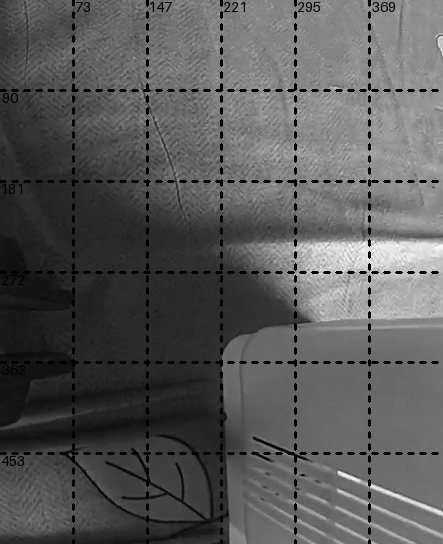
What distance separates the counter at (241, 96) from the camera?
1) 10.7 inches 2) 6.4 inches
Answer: 2
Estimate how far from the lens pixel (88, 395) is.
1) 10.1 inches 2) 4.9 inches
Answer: 2
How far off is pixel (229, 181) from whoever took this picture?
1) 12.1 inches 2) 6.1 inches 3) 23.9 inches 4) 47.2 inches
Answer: 2
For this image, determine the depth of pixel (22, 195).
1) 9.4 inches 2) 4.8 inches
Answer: 2
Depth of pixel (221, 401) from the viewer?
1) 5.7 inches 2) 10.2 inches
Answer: 1
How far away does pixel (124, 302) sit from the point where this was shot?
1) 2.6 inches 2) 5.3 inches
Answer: 2
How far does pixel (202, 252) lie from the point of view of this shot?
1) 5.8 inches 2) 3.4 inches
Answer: 1
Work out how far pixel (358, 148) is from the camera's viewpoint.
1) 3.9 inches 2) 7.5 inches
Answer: 2
